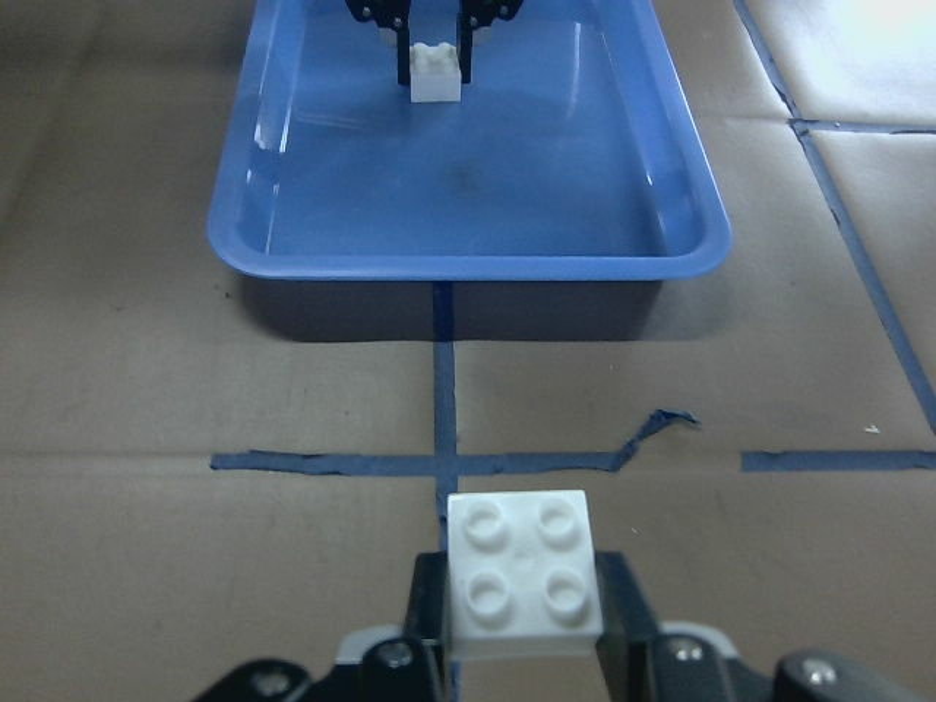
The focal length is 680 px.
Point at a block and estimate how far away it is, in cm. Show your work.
Pixel: (521, 555)
Edges: (522, 491), (526, 655)
Apparent span = √((526 - 522)² + (655 - 491)²) = 164 px
True span ≈ 3.4 cm
Depth = focal length · true span / apparent span = 680 · 3.4 / 164 = 14.1 cm
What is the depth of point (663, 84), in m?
0.414
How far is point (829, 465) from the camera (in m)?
0.309
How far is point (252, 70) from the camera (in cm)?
39.9
